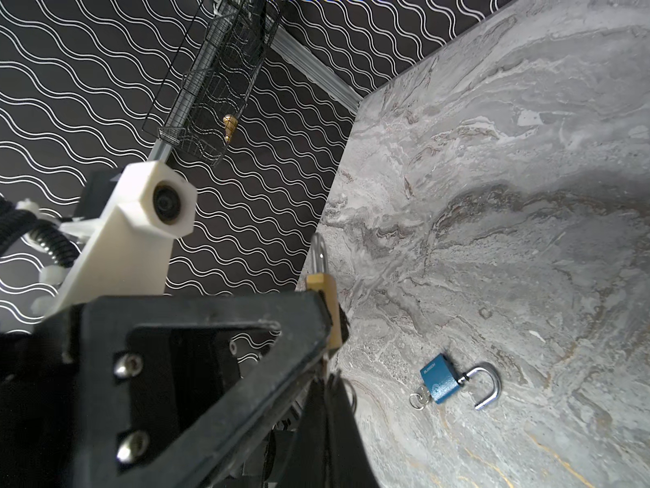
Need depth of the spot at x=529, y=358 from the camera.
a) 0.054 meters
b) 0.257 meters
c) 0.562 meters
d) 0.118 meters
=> b
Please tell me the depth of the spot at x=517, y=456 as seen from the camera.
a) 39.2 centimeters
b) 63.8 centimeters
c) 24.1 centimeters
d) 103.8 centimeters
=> c
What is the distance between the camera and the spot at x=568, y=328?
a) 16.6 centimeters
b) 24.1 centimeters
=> b
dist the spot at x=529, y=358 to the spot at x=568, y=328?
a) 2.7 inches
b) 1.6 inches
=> b
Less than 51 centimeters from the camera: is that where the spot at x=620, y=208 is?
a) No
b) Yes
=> b
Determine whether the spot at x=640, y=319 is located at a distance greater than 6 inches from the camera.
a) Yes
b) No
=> a
